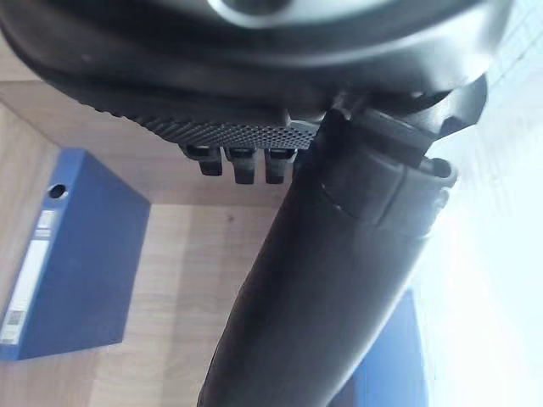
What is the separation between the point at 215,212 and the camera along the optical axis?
0.60 m

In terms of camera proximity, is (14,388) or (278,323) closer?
(278,323)

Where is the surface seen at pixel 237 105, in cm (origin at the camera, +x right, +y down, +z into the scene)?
(-0.9, -2.3, 5.1)

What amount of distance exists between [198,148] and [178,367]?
0.52 metres

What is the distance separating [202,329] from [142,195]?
31.7 centimetres

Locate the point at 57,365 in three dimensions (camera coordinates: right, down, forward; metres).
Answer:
(-0.364, 0.243, 0.410)

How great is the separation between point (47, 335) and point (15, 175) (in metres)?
0.23

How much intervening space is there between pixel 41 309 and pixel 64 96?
282 millimetres

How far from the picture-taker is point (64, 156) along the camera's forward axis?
1.284 ft

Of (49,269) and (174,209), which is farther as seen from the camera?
(174,209)

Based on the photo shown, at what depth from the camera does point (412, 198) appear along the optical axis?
0.161ft

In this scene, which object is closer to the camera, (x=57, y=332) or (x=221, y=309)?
(x=57, y=332)

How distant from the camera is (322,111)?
0.05 metres

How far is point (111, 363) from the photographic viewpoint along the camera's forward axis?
1.632ft

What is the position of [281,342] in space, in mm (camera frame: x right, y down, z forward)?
(0, 30, 61)

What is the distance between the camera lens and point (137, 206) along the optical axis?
21.72 inches

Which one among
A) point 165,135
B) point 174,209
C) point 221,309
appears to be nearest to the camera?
point 165,135

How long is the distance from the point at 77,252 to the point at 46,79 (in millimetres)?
459

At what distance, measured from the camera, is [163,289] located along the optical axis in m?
0.54

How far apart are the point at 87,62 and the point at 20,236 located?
1.477 ft

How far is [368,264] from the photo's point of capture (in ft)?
0.18

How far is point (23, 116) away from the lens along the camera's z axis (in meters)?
0.33

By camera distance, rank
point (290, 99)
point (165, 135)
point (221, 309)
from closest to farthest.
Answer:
1. point (290, 99)
2. point (165, 135)
3. point (221, 309)
